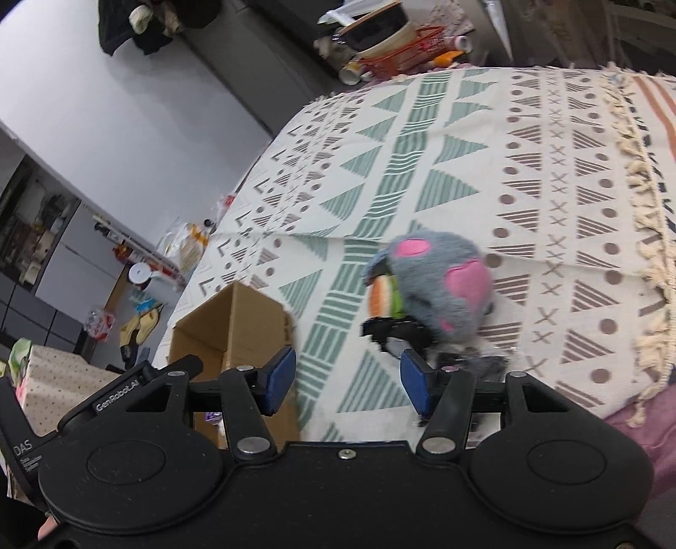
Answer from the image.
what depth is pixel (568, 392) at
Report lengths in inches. 7.7 in, roughly.
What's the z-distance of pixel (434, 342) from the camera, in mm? 262 mm from the camera.
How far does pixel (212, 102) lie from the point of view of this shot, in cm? 139.4 cm from the camera.
